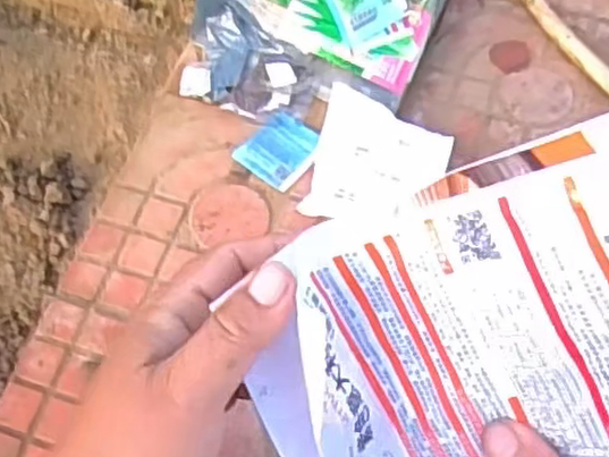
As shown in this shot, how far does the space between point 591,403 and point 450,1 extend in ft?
2.88

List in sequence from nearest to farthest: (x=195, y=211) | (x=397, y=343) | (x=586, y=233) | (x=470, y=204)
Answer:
(x=586, y=233) → (x=470, y=204) → (x=397, y=343) → (x=195, y=211)

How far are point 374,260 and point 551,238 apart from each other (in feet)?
0.24

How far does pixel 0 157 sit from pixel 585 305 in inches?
33.41

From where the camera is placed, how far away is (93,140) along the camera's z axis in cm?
97.0

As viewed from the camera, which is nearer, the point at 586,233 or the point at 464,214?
the point at 586,233

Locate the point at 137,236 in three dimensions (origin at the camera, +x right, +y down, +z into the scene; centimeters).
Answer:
(-19.2, 0.9, 90.0)

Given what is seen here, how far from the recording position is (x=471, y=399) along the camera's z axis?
306 mm

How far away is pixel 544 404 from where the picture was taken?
291 millimetres

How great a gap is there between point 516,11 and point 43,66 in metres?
0.63

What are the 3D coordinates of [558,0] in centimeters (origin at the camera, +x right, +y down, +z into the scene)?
(33.7, -30.2, 104.1)

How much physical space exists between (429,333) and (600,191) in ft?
0.32

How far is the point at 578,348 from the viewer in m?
0.27

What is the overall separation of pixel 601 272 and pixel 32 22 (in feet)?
3.36

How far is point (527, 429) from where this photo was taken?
11.68 inches

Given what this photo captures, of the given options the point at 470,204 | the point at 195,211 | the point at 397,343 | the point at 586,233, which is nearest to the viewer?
the point at 586,233

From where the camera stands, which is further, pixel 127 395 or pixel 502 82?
pixel 502 82

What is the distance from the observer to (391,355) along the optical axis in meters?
0.32

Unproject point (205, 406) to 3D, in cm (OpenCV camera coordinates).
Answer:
(-3.3, 6.0, 26.3)

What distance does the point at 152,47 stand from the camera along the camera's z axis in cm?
104.0

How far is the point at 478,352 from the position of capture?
29.8 cm

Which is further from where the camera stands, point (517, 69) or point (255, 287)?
point (517, 69)

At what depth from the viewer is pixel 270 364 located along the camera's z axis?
302 mm
